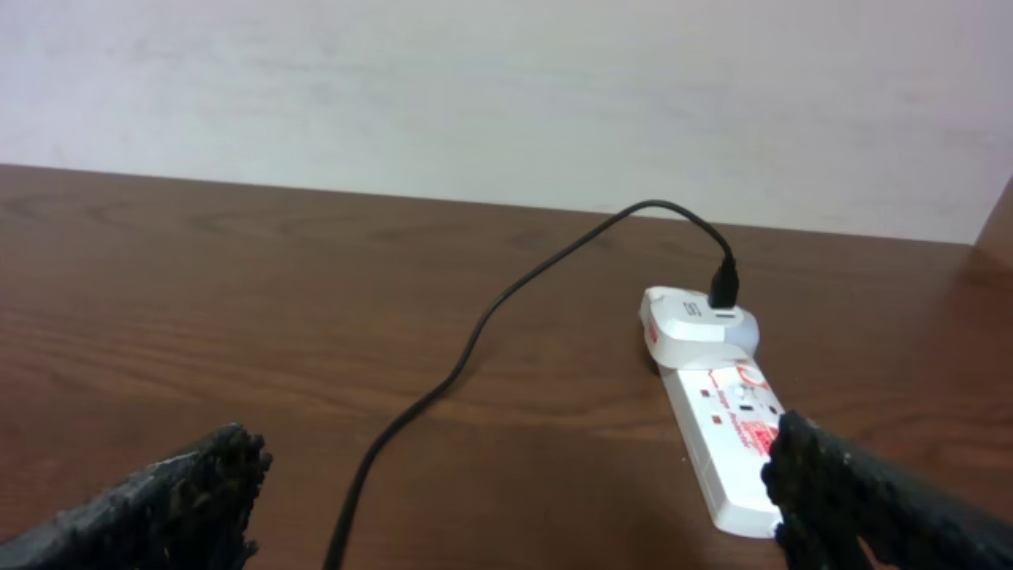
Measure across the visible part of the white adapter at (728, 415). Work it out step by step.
Real span: about 15.5 cm
Endpoints: (687, 289), (769, 536)
Span in the image = sqrt((769 - 687)^2 + (536 - 289)^2) = 260 px
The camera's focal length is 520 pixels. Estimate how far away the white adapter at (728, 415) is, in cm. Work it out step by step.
Depth = focal length * real span / span in the image = 520 * 15.5 / 260 = 31.0 cm
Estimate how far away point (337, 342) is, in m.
0.382
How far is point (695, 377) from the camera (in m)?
0.333
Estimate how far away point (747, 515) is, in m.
0.259
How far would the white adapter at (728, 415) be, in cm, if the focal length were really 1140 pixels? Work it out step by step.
Depth = focal length * real span / span in the image = 1140 * 15.5 / 260 = 68.0 cm
